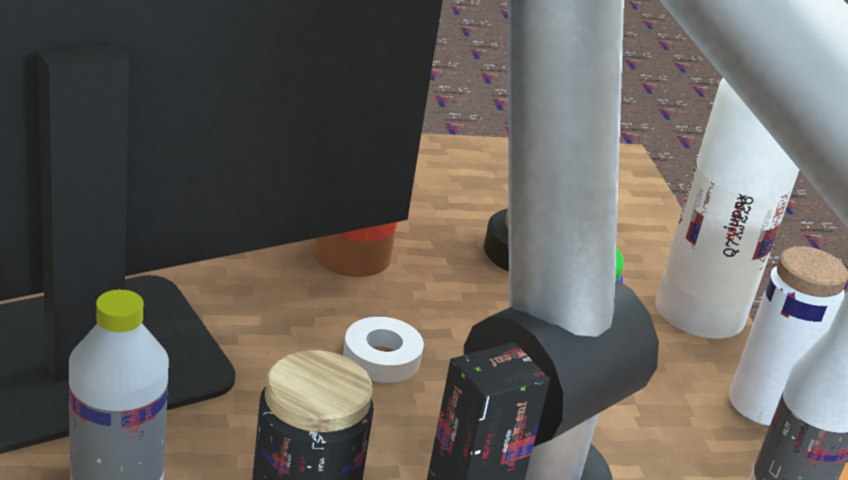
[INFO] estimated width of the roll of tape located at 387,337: 2.6 in
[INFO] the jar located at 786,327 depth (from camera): 39.6 in
